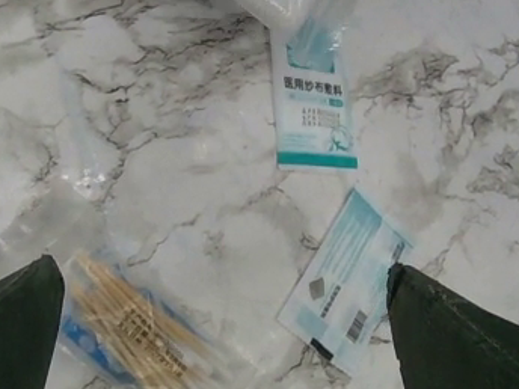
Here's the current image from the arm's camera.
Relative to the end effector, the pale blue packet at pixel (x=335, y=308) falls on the right.
